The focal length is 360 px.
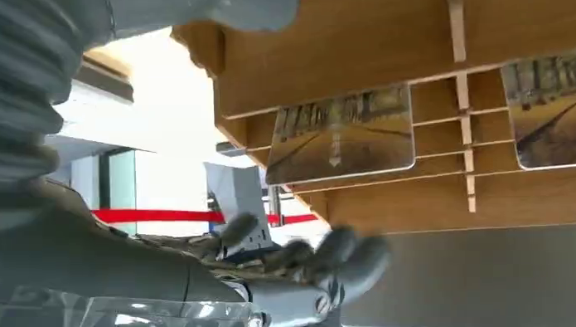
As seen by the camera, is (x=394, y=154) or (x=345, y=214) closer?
(x=394, y=154)

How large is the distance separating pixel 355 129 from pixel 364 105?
1.1cm

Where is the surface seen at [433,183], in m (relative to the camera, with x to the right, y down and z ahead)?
(0.104, 0.014, 0.251)

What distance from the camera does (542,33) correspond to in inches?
4.52

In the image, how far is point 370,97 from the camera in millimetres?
137

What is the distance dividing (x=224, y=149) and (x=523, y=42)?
45.7 centimetres

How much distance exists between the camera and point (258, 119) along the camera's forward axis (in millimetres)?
188

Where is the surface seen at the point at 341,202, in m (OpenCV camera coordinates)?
(0.041, 0.030, 0.274)

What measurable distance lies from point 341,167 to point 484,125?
87 millimetres

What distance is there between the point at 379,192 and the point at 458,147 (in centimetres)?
9.9

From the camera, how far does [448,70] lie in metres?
0.125

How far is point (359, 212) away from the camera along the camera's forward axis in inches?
10.51

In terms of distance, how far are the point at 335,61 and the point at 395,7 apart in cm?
3.0

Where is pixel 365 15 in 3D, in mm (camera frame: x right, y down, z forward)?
(31, -58, 141)

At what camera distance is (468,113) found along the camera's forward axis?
14.6 cm

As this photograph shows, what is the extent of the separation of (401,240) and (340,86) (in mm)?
262

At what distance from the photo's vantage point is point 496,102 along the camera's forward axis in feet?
0.470

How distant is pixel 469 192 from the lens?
0.674 feet

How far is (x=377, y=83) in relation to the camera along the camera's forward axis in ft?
0.440
